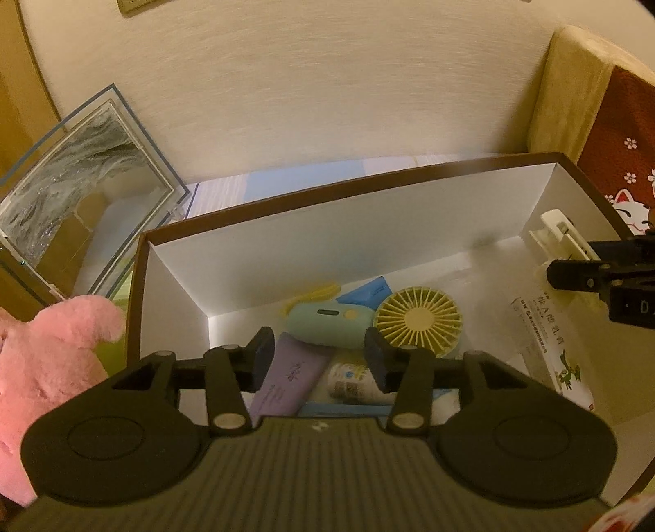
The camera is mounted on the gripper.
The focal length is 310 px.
(1) quick q: the white bottle at <351, 379> under 0.3 meters from the cam? Return a boolean.
Solution: True
(2) From the camera's point of view, is the purple tube at <282, 381> more than 0.1 meters away? Return a boolean.
Solution: True
(3) Is the yellow grille at <418, 319> at less than 0.5 meters from the camera? Return a boolean.
Solution: True
(4) How far back from the lens is point <89, 422>? Report lengths in m. Tell me briefly.
Solution: Close to 0.047 meters.
(5) From this vantage point, how far off is point <265, 222>? Report lengths in m. Tell me briefly.
Solution: 0.185 meters from the camera.
(6) I need to know: is point <557, 384> over 0.07 meters from the camera? Return a boolean.
Solution: True
(7) dist the yellow grille at <418, 319> to the white bottle at <351, 379>? Report lengths in m. Answer in a sentence.
Solution: It's about 0.062 meters.
(8) Work out how far point <251, 133> is from the camera's viewpoint. Report lengths in m. Answer in a sentence.
Solution: It's roughly 0.339 meters from the lens.
